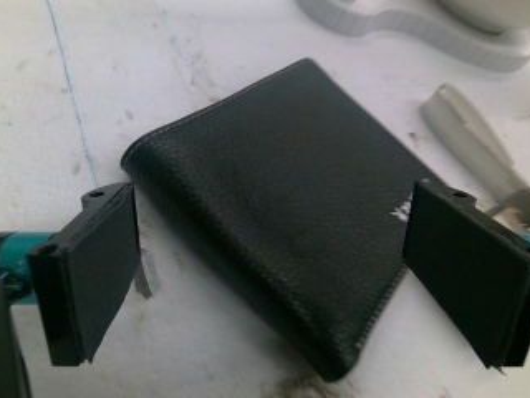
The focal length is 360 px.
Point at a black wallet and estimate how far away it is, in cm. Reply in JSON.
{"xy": [275, 176], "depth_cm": 13.6}
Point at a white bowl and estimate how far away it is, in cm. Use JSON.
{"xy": [509, 20], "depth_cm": 26.5}
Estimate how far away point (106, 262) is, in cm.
7.7
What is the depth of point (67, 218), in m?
0.12
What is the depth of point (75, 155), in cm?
13.1
